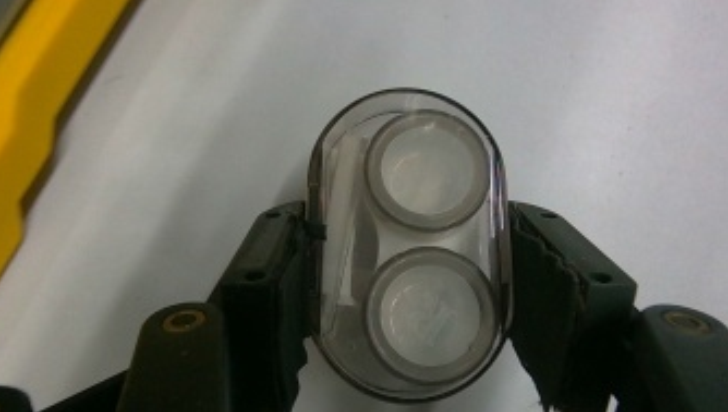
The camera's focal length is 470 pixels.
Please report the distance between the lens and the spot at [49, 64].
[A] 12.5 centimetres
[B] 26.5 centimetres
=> [A]
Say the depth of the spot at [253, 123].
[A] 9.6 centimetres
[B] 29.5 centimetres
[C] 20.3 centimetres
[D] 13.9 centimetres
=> [D]
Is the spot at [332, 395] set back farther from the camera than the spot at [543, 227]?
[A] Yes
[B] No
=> [A]
